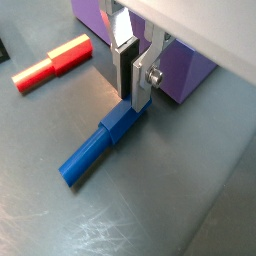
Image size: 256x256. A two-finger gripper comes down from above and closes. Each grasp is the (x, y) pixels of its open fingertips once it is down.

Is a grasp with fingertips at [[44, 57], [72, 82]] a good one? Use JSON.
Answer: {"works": true}

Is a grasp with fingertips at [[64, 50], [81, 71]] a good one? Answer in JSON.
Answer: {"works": true}

